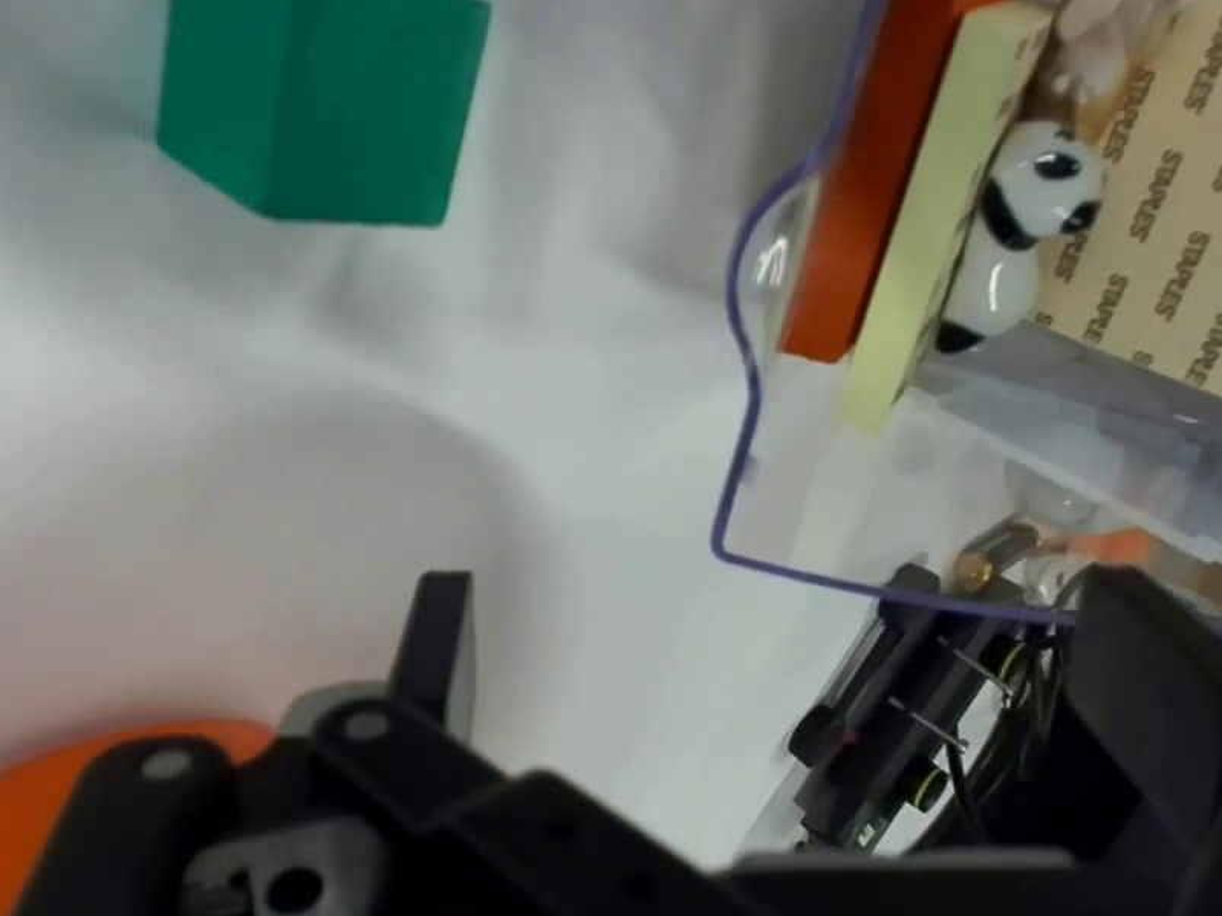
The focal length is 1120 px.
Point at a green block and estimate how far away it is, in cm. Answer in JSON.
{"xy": [326, 43], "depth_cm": 12.9}
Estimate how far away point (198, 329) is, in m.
0.171
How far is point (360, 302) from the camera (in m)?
0.189
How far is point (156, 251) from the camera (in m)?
0.160
